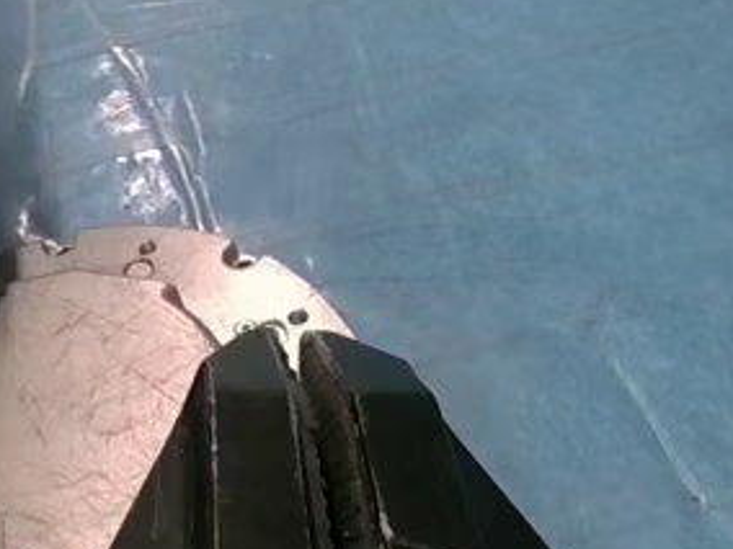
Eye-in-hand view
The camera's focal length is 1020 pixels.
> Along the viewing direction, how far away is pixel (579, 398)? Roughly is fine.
Roughly 8 inches.
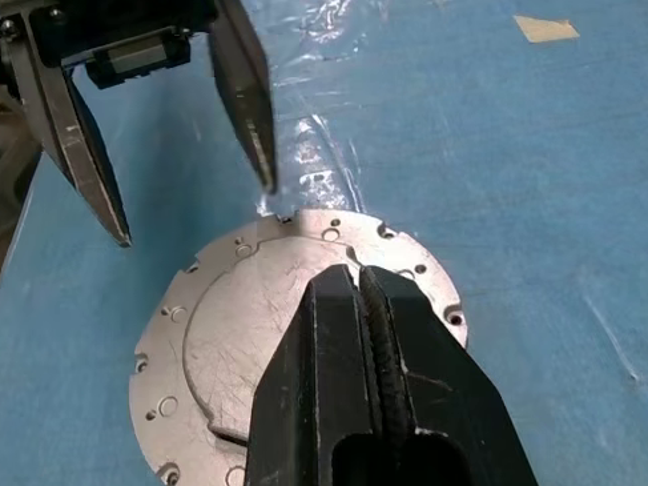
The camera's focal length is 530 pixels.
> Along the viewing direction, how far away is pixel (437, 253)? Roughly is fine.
Roughly 8 inches.
